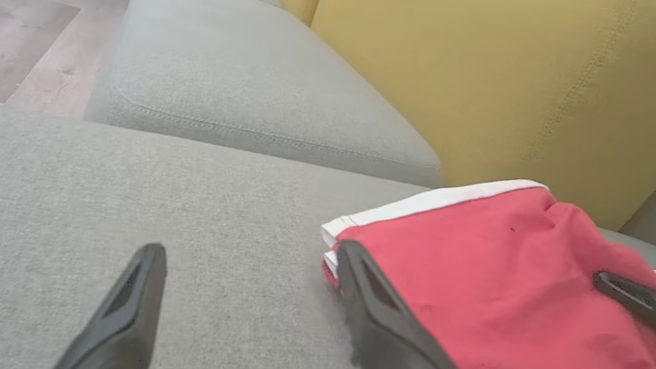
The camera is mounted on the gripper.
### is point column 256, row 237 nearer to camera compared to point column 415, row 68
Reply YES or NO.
YES

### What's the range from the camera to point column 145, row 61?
Close to 61.9 cm.

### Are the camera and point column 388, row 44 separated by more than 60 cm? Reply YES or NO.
YES

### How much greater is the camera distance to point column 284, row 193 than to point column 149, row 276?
That's about 28.1 cm.

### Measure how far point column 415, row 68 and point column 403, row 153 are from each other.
Somewhere around 32.1 cm.

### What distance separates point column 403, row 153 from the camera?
Close to 70.5 cm.

